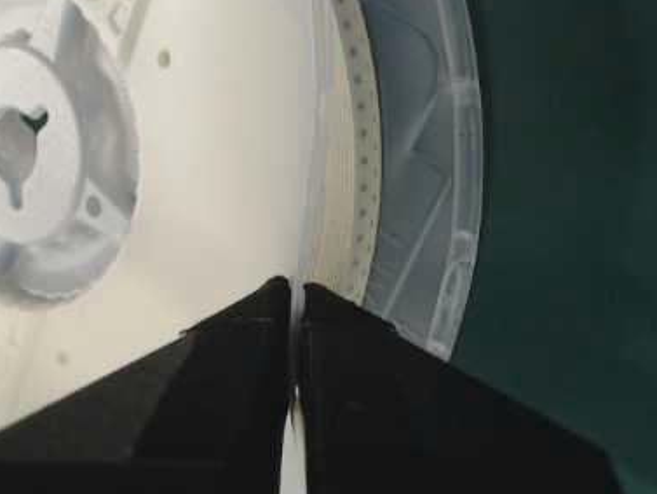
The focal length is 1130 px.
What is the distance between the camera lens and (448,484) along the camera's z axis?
0.265 feet

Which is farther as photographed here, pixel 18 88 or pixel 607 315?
pixel 18 88

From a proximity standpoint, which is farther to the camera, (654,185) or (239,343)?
(654,185)

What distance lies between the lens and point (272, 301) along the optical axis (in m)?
0.14

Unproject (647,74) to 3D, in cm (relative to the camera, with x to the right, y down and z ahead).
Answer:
(4.2, -2.3, 15.1)

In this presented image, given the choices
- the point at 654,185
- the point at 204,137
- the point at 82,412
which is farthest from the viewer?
the point at 204,137

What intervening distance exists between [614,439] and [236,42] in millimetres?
82

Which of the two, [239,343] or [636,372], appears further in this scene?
[636,372]

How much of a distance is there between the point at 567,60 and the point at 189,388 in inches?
3.04

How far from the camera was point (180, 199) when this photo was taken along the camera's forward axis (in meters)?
0.19

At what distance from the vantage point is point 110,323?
204 mm

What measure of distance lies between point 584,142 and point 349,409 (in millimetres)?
72

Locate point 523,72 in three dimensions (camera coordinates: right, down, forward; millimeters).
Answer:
(27, -24, 160)

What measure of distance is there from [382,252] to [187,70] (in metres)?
0.04

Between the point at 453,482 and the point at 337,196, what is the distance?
93 mm

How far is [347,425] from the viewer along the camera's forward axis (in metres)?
0.10

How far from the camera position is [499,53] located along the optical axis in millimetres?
162

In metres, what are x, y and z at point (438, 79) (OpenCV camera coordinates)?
(0.016, -0.024, 0.164)

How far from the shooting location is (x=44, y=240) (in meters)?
0.21

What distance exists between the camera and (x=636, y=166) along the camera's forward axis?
0.504 ft

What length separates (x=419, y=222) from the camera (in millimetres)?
169

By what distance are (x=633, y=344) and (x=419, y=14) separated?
5.6cm

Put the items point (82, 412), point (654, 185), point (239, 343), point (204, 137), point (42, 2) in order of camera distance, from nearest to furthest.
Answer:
point (82, 412) → point (239, 343) → point (654, 185) → point (204, 137) → point (42, 2)
